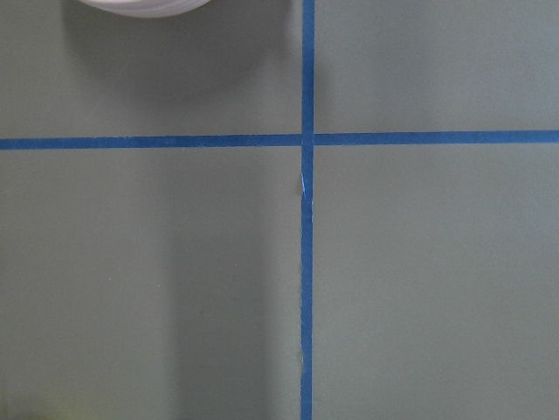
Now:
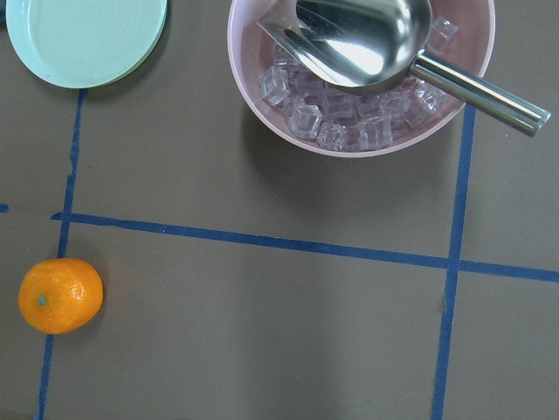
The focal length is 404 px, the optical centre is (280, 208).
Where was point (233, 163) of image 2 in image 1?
[58, 58]
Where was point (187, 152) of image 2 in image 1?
[6, 53]
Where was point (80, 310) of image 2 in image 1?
out of view
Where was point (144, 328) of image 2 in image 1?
out of view
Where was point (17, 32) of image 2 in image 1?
out of view
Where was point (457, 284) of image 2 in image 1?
[313, 161]
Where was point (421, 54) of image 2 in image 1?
out of view
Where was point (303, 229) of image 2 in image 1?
[144, 123]
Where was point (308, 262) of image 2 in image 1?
[154, 159]
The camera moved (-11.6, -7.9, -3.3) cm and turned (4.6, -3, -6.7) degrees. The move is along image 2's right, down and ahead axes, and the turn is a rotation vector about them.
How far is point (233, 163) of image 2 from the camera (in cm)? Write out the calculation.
Same point in image 1: (58, 58)
Lens distortion: small
With the camera's turn undone = (58, 58) rotated by (-4.6, 3, 6.7) degrees = (106, 75)
Parallax in x = 106 - 233 = -127 px
Pixels from centre = 106 - 280 = -174 px
Depth = (focal length · move right - pixels from centre · move ahead) / parallax = (404 · (-11.6) - (-174) · (-3.3)) / (-127) = (-4686.4 - 574.2) / (-127) = -5260.6 / (-127) = 41.4 cm
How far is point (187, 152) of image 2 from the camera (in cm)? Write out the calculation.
Same point in image 1: (6, 53)
Lens distortion: small
With the camera's turn undone = (6, 53) rotated by (-4.6, 3, 6.7) degrees = (60, 66)
Parallax in x = 60 - 187 = -127 px
Pixels from centre = 60 - 280 = -220 px
Depth = (focal length · move right - pixels from centre · move ahead) / parallax = (404 · (-11.6) - (-220) · (-3.3)) / (-127) = (-4686.4 - 726) / (-127) = -5412.4 / (-127) = 42.6 cm
